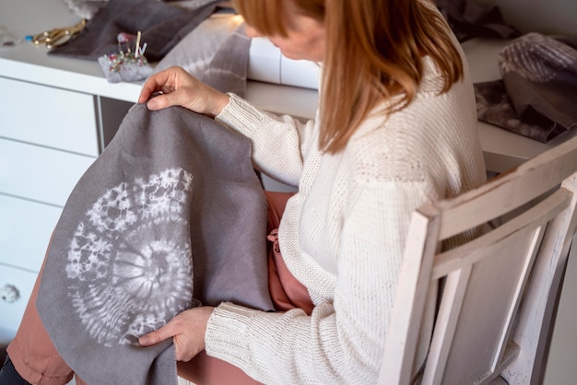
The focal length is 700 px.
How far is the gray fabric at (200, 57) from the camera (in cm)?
139.6
